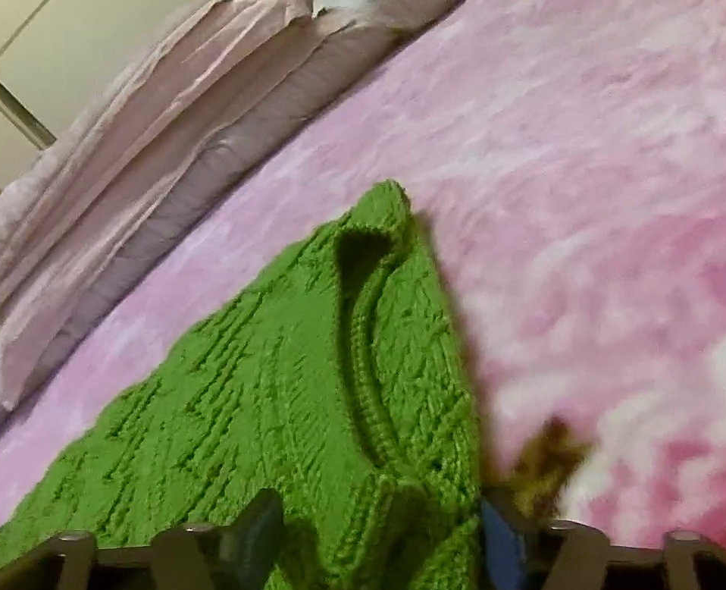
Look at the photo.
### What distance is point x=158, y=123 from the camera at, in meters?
approximately 0.70 m

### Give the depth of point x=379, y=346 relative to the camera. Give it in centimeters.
approximately 20 cm

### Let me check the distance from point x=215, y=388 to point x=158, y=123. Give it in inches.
approximately 23 in

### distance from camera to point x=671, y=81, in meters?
approximately 0.25 m

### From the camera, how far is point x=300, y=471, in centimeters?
approximately 15 cm

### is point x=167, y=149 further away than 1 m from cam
no

